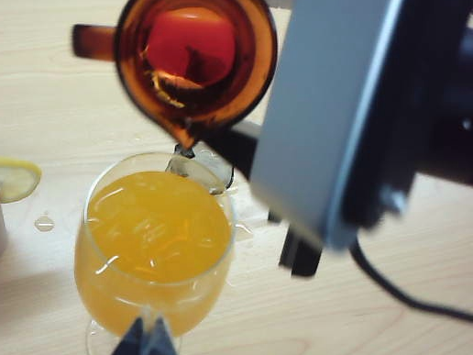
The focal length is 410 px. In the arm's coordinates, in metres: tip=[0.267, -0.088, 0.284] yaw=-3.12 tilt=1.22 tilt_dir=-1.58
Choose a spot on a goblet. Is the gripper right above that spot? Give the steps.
Goblet: pixel (155, 240)
Spot straight below the gripper: below the image
Gap right in the image ≈ 0.000 m
Gap up in the image ≈ 0.061 m
Image right, in the arm's axes = (cos(yaw), sin(yaw)) = (cos(-3.12), sin(-3.12)) = (-1.000, -0.022)
Image up, in the arm's axes = (-sin(yaw), cos(yaw)) = (0.022, -1.000)
Move = gap right · image right + gap up · image up = 0.000 · (-1.000, -0.022) + 0.061 · (0.022, -1.000) = (0.001, -0.061) m
Target = tip + move = (0.267, -0.088) + (0.001, -0.061) = (0.268, -0.149) m
Length of the move = √(0.001² + (-0.061)²) = 0.061 m
Lined up (within 0.02 m)? 0.061 ≥ 0.02, so no
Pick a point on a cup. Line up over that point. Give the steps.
Cup: pixel (161, 94)
Spot straight below the gripper: below the image
Gap right in the image ≈ -0.002 m
Gap up in the image ≈ 0.094 m
Image right, in the arm's axes = (cos(yaw), sin(yaw)) = (cos(-3.12), sin(-3.12)) = (-1.000, -0.022)
Image up, in the arm's axes = (-sin(yaw), cos(yaw)) = (0.022, -1.000)
Move = gap right · image right + gap up · image up = -0.002 · (-1.000, -0.022) + 0.094 · (0.022, -1.000) = (0.004, -0.094) m
Target = tip + move = (0.267, -0.088) + (0.004, -0.094) = (0.271, -0.182) m
Length of the move = √(0.004² + (-0.094)²) = 0.094 m
Lined up before moving (within 0.02 m)? 0.094 ≥ 0.02, so no
